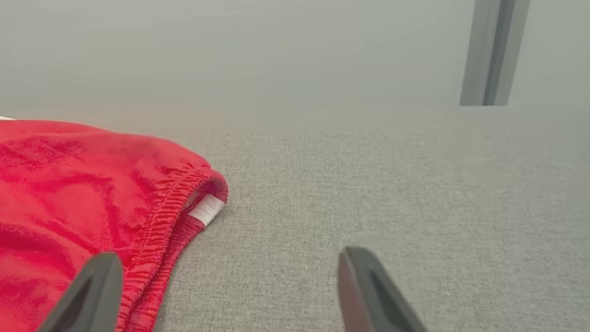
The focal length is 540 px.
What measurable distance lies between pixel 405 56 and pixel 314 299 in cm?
54.1

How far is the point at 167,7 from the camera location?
2.349ft

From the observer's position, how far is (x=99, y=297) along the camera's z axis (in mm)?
86

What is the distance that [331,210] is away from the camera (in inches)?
12.93

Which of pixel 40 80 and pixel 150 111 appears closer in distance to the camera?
pixel 150 111

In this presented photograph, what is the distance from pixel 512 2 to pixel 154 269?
0.618 m

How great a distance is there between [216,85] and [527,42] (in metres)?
0.410

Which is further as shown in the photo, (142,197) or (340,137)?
(340,137)

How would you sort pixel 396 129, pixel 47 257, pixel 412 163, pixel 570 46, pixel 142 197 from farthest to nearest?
pixel 570 46
pixel 396 129
pixel 412 163
pixel 142 197
pixel 47 257

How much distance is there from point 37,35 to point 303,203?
59.3 centimetres

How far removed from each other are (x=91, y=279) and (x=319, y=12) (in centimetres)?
66.8

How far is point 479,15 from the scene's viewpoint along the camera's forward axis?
2.356 ft

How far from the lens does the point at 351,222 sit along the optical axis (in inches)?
12.48

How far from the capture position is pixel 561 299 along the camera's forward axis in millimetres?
274

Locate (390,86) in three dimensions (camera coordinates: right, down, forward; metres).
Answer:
(0.128, -0.109, 0.768)

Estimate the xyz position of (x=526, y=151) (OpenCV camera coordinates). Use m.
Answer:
(0.161, -0.010, 0.406)

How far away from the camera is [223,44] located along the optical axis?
740mm

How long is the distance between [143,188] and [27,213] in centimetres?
6.7

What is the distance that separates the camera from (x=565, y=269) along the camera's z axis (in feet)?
0.960

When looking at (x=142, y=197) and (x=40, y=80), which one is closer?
(x=142, y=197)

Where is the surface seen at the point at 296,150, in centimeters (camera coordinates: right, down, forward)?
(0.0, -1.2, 39.8)

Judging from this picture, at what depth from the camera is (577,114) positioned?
0.472 m

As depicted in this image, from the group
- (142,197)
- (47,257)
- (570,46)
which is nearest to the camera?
(47,257)
